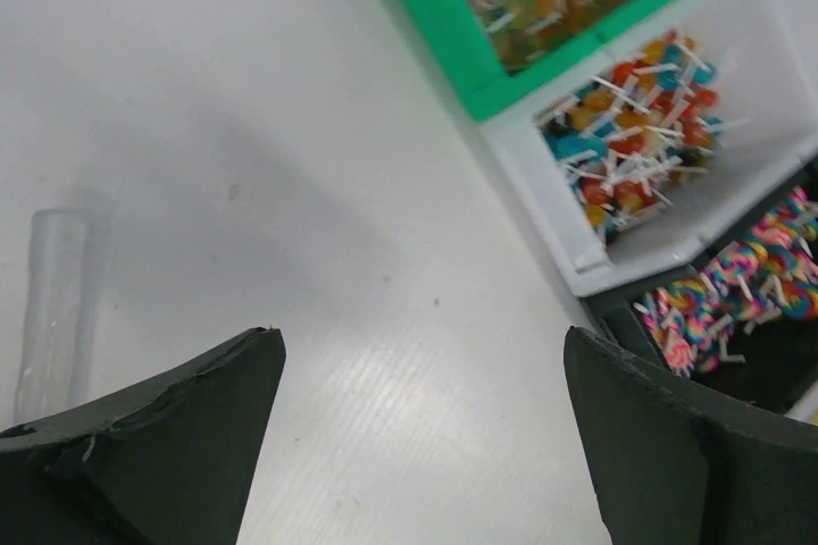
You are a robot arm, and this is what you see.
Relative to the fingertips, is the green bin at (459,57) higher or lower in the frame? higher
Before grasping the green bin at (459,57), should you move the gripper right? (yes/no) yes
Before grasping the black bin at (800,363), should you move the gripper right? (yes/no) yes
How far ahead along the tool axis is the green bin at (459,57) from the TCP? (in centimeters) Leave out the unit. 18
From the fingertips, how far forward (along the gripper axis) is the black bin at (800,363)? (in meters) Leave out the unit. 0.08
